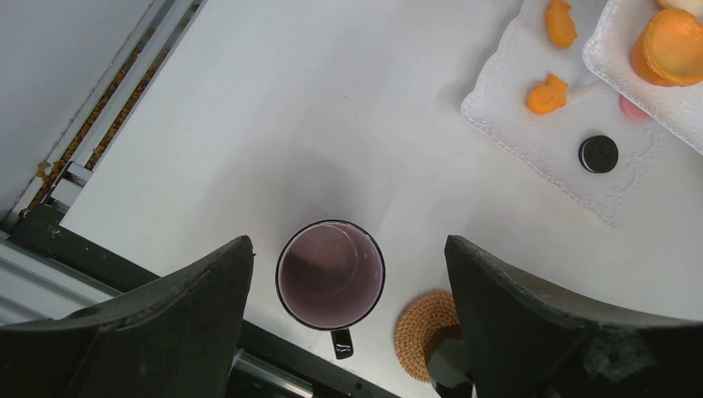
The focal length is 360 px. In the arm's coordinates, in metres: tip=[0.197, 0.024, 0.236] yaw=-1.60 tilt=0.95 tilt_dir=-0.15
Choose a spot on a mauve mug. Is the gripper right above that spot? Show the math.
Mauve mug: pixel (330, 269)
Spot straight below the gripper: (316, 229)
Gap right in the picture ≈ 0.015 m
Gap up in the picture ≈ -0.041 m
Picture right, in the arm's axes = (cos(yaw), sin(yaw)) = (cos(-1.60), sin(-1.60)) = (-0.029, -1.000)
Picture up, in the arm's axes = (-sin(yaw), cos(yaw)) = (1.000, -0.029)
Move = gap right × picture right + gap up × picture up = 0.015 × (-0.029, -1.000) + (-0.041) × (1.000, -0.029) = (-0.041, -0.014) m
Goal = tip + move = (0.197, 0.024) + (-0.041, -0.014) = (0.156, 0.010) m
Length of the move = √((-0.041)² + (-0.014)²) = 0.043 m
Lined up (within 0.02 m)? 0.043 ≥ 0.02, so no
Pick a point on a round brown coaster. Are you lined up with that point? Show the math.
Round brown coaster: pixel (428, 315)
Spot straight below the gripper: (316, 229)
Gap right in the picture ≈ 0.123 m
Gap up in the picture ≈ -0.095 m
Picture right, in the arm's axes = (cos(yaw), sin(yaw)) = (cos(-1.60), sin(-1.60)) = (-0.029, -1.000)
Picture up, in the arm's axes = (-sin(yaw), cos(yaw)) = (1.000, -0.029)
Move = gap right × picture right + gap up × picture up = 0.123 × (-0.029, -1.000) + (-0.095) × (1.000, -0.029) = (-0.099, -0.120) m
Goal = tip + move = (0.197, 0.024) + (-0.099, -0.120) = (0.098, -0.096) m
Length of the move = √((-0.099)² + (-0.120)²) = 0.156 m
Lined up (within 0.02 m)? 0.156 ≥ 0.02, so no
